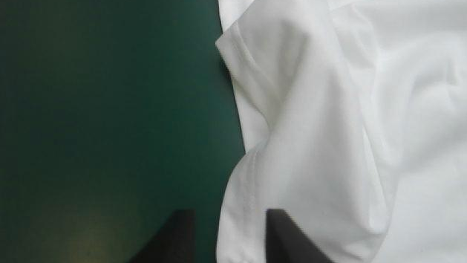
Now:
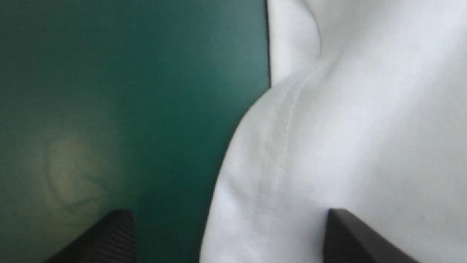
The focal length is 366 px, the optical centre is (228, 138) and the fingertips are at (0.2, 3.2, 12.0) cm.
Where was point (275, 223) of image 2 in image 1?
[254, 229]
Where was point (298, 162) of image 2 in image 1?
[260, 191]
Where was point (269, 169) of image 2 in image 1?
[247, 197]
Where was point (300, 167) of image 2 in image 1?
[262, 194]
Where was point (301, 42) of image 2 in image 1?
[258, 128]
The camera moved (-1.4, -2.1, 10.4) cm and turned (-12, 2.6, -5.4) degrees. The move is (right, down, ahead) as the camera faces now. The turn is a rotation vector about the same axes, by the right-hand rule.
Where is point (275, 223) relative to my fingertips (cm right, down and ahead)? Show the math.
In image 1: (254, 229)
Lens distortion: small
Corrected for the turn = (254, 229) rotated by (12, -2.6, 5.4) degrees = (232, 152)
Shift in y = 152 − 223 = -71 px
Pixels from centre = 152 − 138 = 14 px
Depth = (focal length × move down − pixels from centre × move ahead) ÷ shift = (366 × (-2.1) − 14 × 10.4) ÷ (-71) = (-768.6 − 145.6) ÷ (-71) = -914.2 ÷ (-71) = 12.9 cm
Right of the camera = (x − centre x) × depth ÷ focal length = (275 − 228) × 12.9 ÷ 366 = 1.7 cm
Down from the camera = (y − centre y) × depth ÷ focal length = (223 − 138) × 12.9 ÷ 366 = 3.0 cm
From the fingertips = (right, down, depth) − fingertips = (1.7, 3.0, 12.9) − (0.2, 3.2, 12.0) = (1.5, -0.2, 0.9) cm
Would the fingertips close on that exact spot? maybe
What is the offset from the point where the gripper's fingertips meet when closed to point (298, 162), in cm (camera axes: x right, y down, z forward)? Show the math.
In image 1: (260, 191)
Lens distortion: small
Corrected for the turn = (260, 191) rotated by (12, -2.6, 5.4) degrees = (242, 116)
Shift in x = 242 − 298 = -56 px
Pixels from centre = 242 − 228 = 14 px
Depth = (focal length × move right − pixels from centre × move ahead) ÷ shift = (366 × (-1.4) − 14 × 10.4) ÷ (-56) = (-512.4 − 145.6) ÷ (-56) = -658 ÷ (-56) = 11.8 cm
Right of the camera = (x − centre x) × depth ÷ focal length = (298 − 228) × 11.8 ÷ 366 = 2.3 cm
Down from the camera = (y − centre y) × depth ÷ focal length = (162 − 138) × 11.8 ÷ 366 = 0.8 cm
From the fingertips = (right, down, depth) − fingertips = (2.3, 0.8, 11.8) − (0.2, 3.2, 12.0) = (2.1, -2.4, -0.2) cm
Would the fingertips close on that exact spot? no
